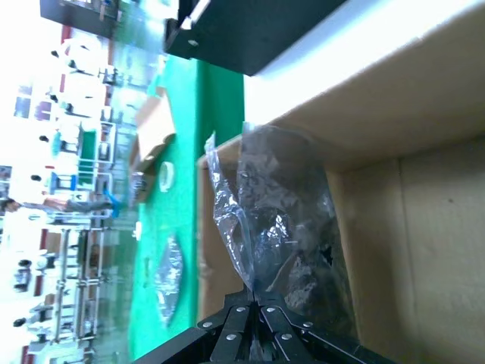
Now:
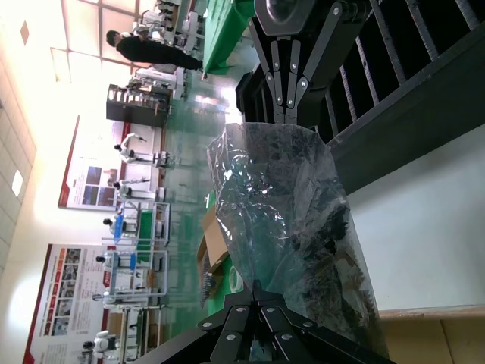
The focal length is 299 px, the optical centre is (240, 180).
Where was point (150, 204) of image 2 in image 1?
[94, 123]
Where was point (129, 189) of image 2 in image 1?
[70, 105]
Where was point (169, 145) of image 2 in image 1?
[117, 59]
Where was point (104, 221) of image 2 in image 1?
[40, 138]
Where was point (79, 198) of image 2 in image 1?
[10, 110]
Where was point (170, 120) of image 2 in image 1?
[119, 30]
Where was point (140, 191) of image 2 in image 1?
[82, 108]
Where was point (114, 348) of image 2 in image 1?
[53, 266]
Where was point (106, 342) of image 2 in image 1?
[45, 261]
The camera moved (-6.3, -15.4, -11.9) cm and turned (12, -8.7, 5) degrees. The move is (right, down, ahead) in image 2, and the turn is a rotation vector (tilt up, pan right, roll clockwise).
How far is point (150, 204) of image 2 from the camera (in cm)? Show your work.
In image 1: (94, 123)
Lens distortion: small
Without the rotation = (94, 123) rotated by (-12, 8.7, -5) degrees = (147, 198)
Disparity in y = 198 - 204 = -6 px, too small to triangulate
Depth by eye ≈ 717.9 cm
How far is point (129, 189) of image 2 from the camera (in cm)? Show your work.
In image 1: (70, 105)
Lens distortion: small
Without the rotation = (70, 105) rotated by (-12, 8.7, -5) degrees = (126, 184)
Disparity in y = 184 - 189 = -5 px, too small to triangulate
Depth by eye ≈ 709.6 cm
